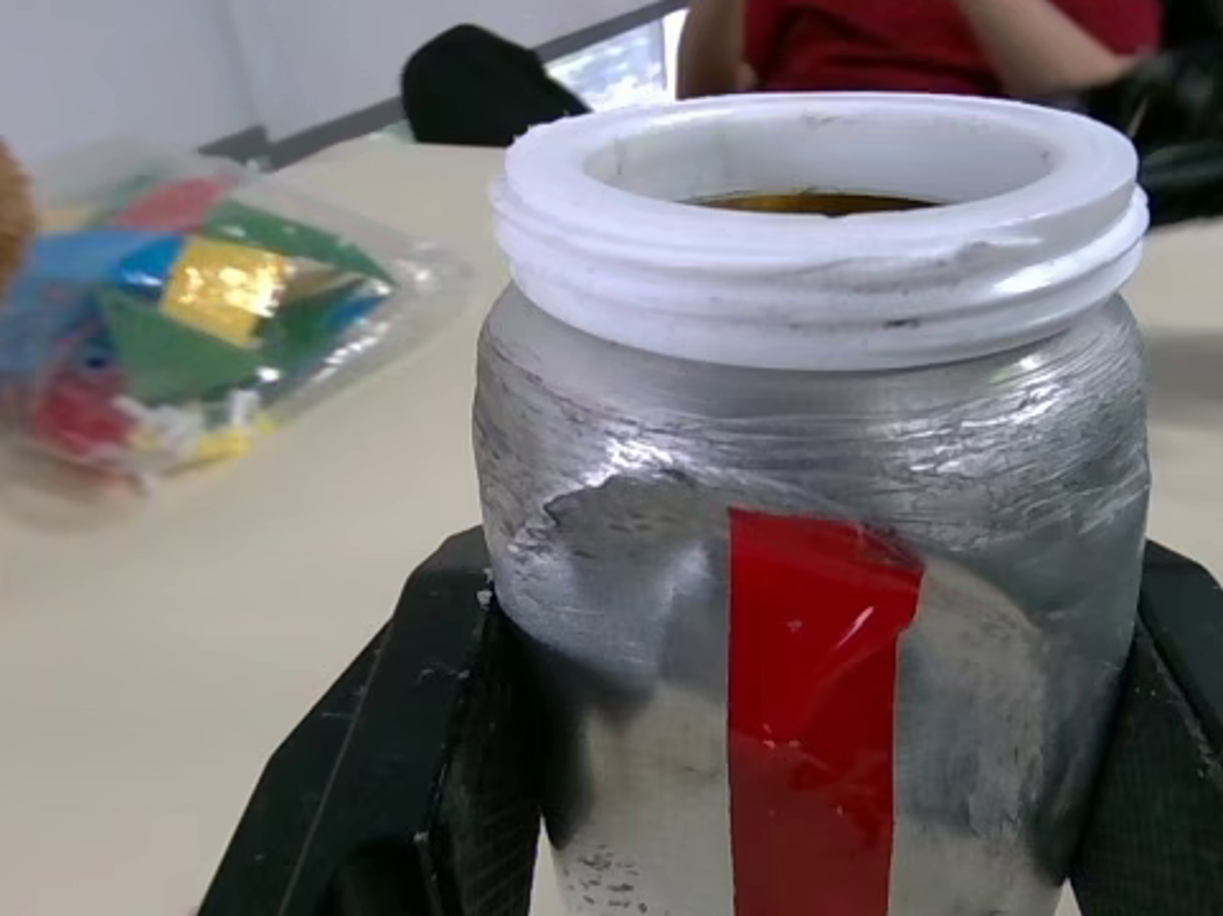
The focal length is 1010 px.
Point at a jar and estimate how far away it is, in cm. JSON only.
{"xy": [813, 470], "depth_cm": 5.8}
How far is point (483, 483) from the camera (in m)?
0.071
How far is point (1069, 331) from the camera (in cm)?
6.1
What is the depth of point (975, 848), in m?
0.069
